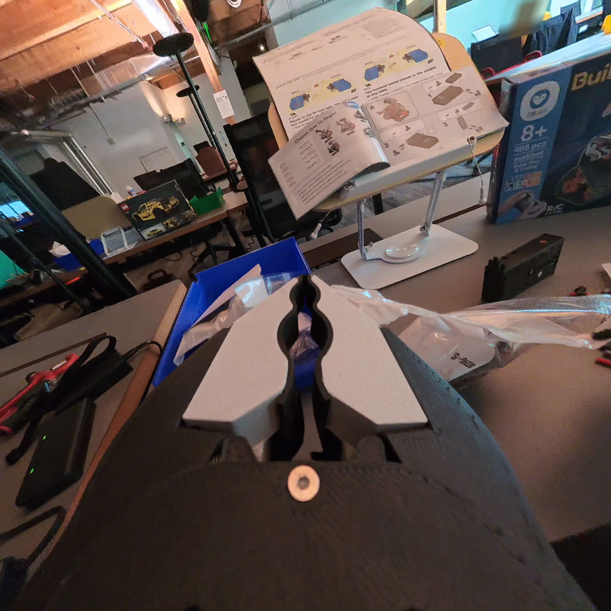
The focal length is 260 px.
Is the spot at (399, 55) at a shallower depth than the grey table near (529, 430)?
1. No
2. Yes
1. No
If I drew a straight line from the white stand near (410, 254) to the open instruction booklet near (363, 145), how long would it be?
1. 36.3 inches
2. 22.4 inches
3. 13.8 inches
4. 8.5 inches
4. 8.5 inches
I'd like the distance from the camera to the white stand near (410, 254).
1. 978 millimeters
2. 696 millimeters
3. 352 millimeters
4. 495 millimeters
4. 495 millimeters
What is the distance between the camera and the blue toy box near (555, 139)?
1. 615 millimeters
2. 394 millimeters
2. 394 millimeters
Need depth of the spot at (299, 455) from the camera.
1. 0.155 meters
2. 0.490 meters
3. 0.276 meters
3. 0.276 meters
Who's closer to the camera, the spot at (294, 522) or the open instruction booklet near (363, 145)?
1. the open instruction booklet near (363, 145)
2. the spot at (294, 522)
2. the spot at (294, 522)
